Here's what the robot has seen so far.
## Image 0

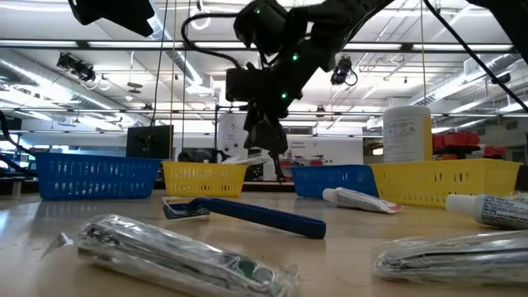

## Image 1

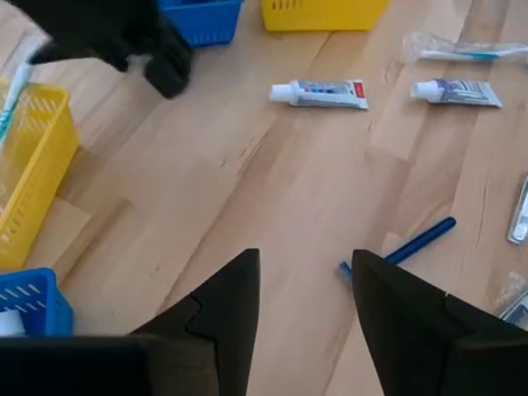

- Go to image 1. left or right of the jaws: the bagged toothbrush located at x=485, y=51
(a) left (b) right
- (b)
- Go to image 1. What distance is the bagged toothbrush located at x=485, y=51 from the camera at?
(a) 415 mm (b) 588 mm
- (a)
